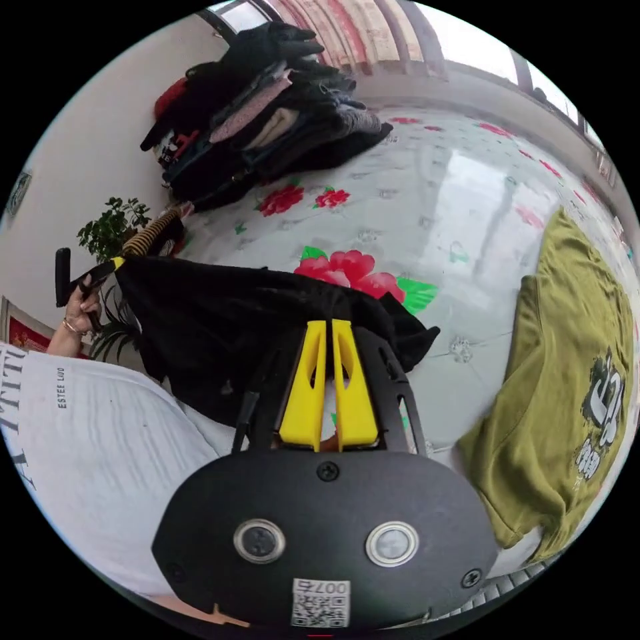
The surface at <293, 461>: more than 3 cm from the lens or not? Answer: Yes.
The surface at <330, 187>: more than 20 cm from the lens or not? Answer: Yes.
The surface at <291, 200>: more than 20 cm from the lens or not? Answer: Yes.
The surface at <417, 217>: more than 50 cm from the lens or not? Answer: No.
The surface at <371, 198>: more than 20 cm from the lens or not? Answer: Yes.
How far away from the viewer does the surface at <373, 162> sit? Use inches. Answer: 16.4 in or so.
